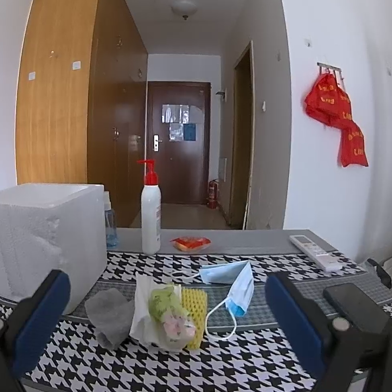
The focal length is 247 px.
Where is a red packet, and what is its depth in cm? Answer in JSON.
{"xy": [191, 243], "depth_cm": 53.6}
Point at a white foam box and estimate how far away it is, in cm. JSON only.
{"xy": [38, 243], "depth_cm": 27.8}
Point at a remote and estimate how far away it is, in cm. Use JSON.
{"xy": [313, 246], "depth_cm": 49.8}
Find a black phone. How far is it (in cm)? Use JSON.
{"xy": [355, 305], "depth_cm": 27.8}
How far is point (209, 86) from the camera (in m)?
3.67
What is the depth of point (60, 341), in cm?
25.5
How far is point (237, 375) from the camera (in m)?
0.21
